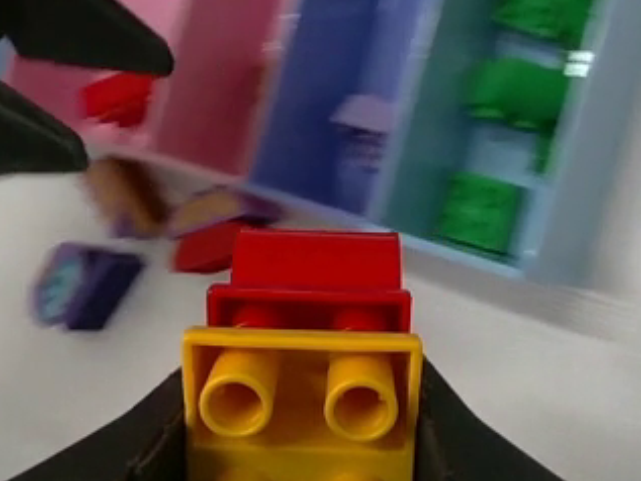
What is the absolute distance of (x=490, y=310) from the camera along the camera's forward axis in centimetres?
38.0

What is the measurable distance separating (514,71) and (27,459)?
0.453 meters

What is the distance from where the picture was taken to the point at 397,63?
0.420 m

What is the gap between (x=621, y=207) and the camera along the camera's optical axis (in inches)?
13.70

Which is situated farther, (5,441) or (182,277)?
(5,441)

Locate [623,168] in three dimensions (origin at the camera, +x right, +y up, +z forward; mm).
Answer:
(135, 32, 349)

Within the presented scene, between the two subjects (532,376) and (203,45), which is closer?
(532,376)

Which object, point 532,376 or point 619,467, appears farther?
point 532,376

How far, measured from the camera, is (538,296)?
1.201 ft

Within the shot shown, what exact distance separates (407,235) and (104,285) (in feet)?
0.771

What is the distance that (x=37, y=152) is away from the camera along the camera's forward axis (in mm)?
254

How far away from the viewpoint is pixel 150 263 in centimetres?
52.1

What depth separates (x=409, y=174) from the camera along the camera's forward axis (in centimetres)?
35.0

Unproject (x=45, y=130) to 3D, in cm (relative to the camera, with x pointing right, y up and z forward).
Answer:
(-8.4, 3.4, 24.7)

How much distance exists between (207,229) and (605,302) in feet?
0.722

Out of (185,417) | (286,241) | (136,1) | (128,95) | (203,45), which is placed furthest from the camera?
(136,1)

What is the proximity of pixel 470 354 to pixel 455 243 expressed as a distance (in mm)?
56

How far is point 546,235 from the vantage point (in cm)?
30.3

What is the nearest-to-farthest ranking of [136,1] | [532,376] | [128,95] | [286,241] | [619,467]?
[286,241] → [619,467] → [532,376] → [128,95] → [136,1]

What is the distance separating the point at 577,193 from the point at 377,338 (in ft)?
0.767

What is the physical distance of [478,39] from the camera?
365mm

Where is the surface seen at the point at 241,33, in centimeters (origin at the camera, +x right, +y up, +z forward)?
(-4.4, 11.7, 45.6)

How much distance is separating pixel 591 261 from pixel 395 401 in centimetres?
27.4
